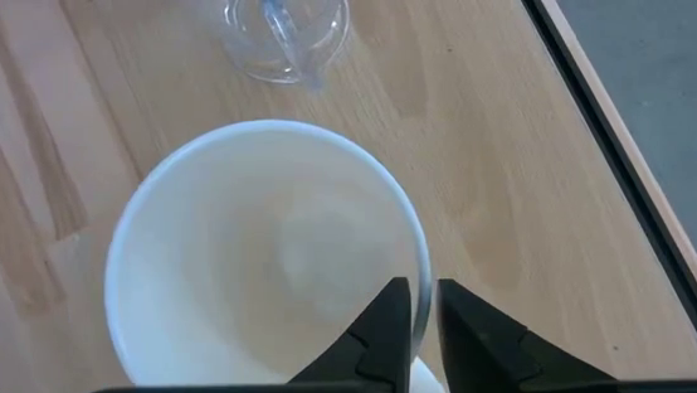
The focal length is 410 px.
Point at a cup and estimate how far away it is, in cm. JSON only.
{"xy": [267, 234], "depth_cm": 14.5}
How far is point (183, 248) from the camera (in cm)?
12.7
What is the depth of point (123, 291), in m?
0.110
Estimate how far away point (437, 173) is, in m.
0.201
